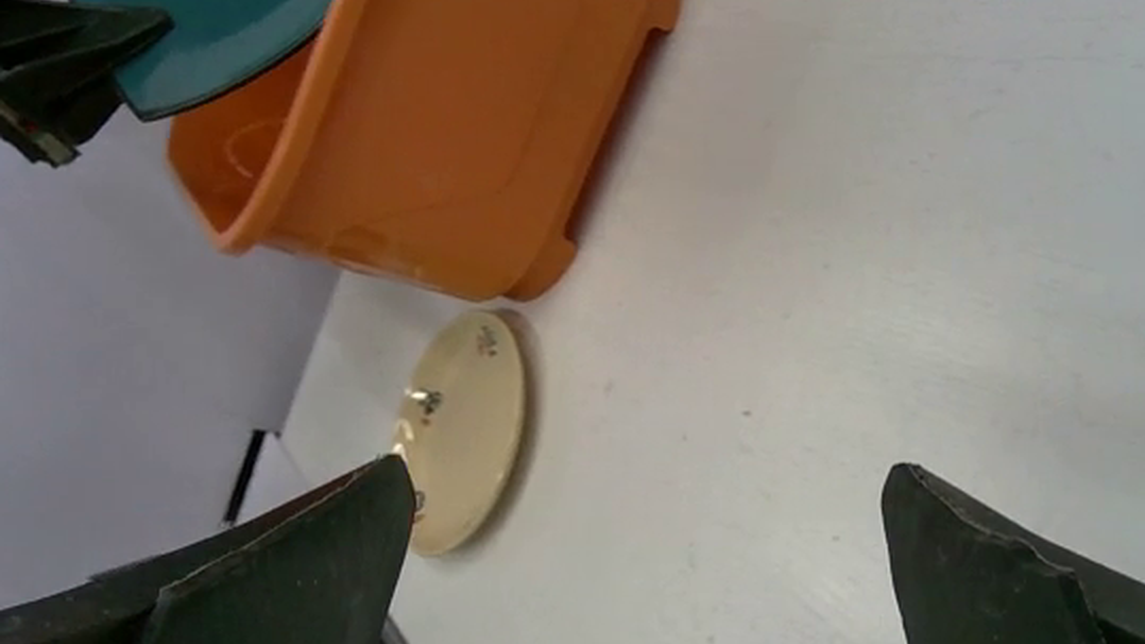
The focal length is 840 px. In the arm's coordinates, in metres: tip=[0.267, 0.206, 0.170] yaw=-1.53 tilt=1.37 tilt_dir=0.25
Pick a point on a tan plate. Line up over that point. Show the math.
Tan plate: pixel (459, 419)
Where the gripper would land: (1022, 585)
Offset right in the picture ~ -0.342 m
Offset up in the picture ~ 0.139 m
Picture right, in the arm's axes = (cos(yaw), sin(yaw)) = (cos(-1.53), sin(-1.53)) = (0.041, -0.999)
Picture up, in the arm's axes = (-sin(yaw), cos(yaw)) = (0.999, 0.041)
Move = offset right * picture right + offset up * picture up = -0.342 * (0.041, -0.999) + 0.139 * (0.999, 0.041) = (0.125, 0.347) m
Target = tip + move = (0.267, 0.206) + (0.125, 0.347) = (0.392, 0.553) m
Distance to move = sqrt(0.125**2 + 0.347**2) = 0.369 m
Lined up before moving (within 0.02 m)? 0.369 >= 0.02, so no
